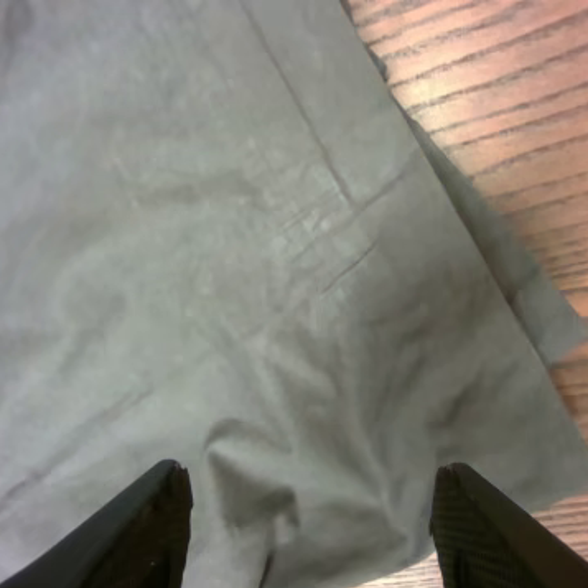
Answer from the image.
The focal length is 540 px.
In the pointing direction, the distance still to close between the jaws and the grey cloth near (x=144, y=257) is 145 mm.
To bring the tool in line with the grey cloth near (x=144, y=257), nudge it left.
